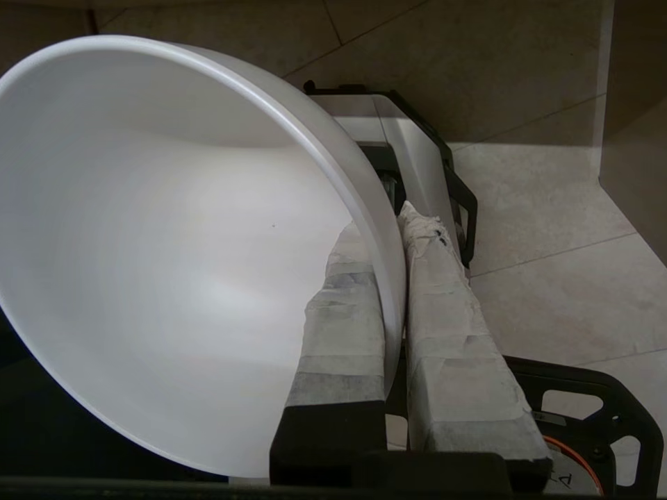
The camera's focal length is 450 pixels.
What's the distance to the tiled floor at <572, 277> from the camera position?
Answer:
109.4 cm.
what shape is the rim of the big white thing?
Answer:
its rim is rounded, like a circle or oval.
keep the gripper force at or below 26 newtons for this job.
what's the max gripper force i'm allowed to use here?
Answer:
the gripper force limit is 26 newtons.
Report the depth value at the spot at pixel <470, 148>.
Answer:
104.8 cm.
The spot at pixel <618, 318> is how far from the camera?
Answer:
110.0 cm.
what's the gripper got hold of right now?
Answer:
the edge of a white bowl
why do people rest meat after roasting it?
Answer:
so the juices stay in
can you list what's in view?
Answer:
white bowl, taped gripper fingers, tiled floor, grey and black equipment
